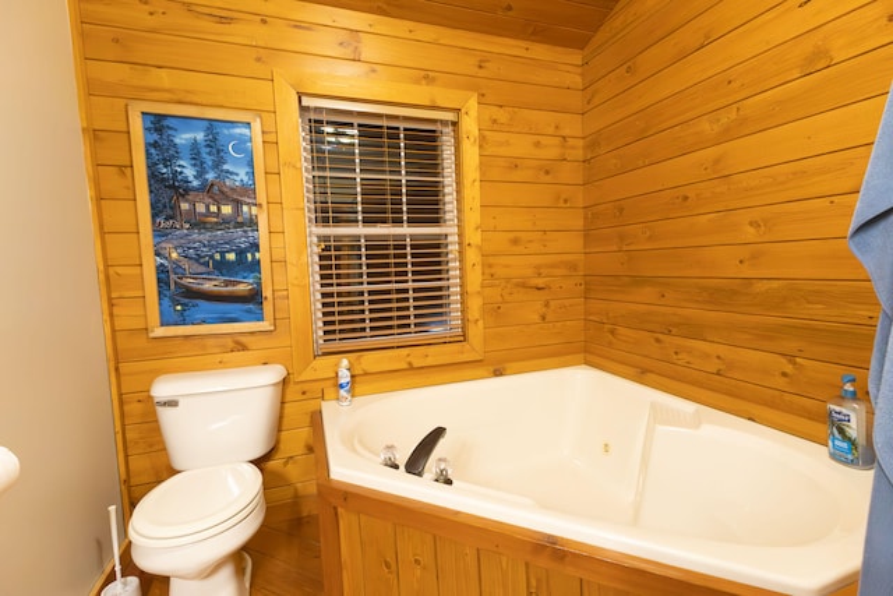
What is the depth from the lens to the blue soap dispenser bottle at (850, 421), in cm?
113.3
